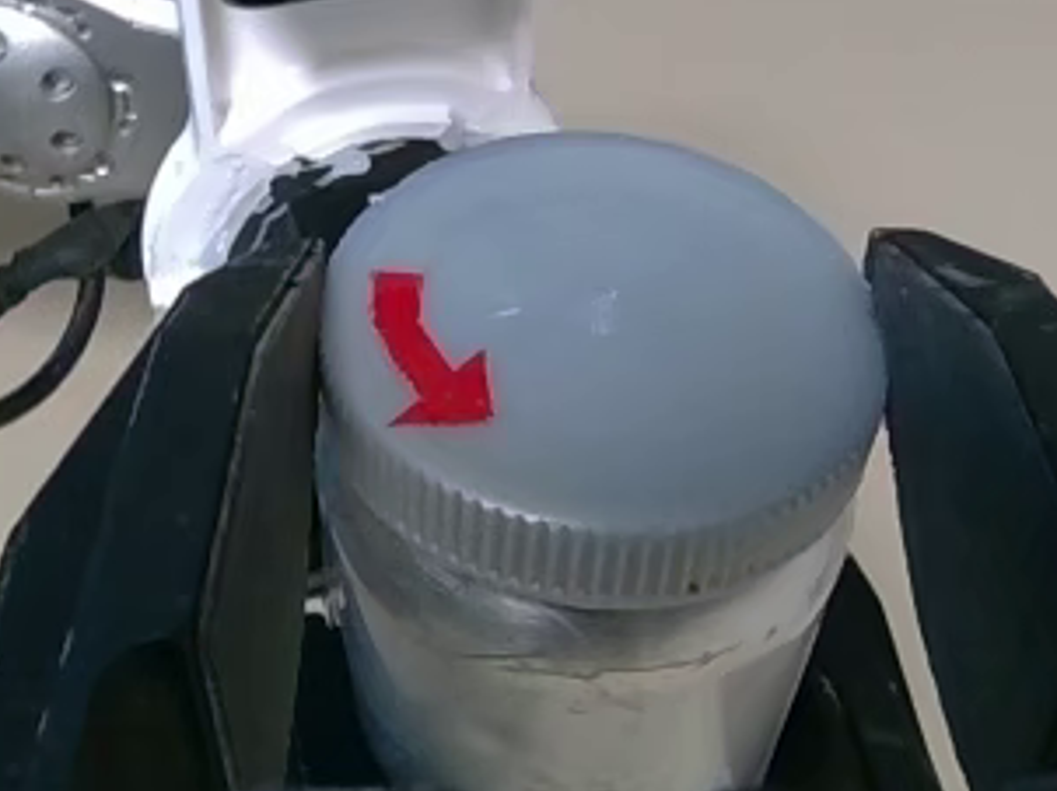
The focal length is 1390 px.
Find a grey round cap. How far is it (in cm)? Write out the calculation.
Location: (603, 358)
Opposite edges: (327, 369), (883, 369)
Span in the image = 883 - 327 = 556 px
Actual span ≈ 4.9 cm
Depth = focal length × actual span / span in the image = 1390 × 4.9 / 556 = 12.3 cm
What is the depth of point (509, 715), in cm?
12.6
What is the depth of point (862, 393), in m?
0.119
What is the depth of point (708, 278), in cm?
12.7
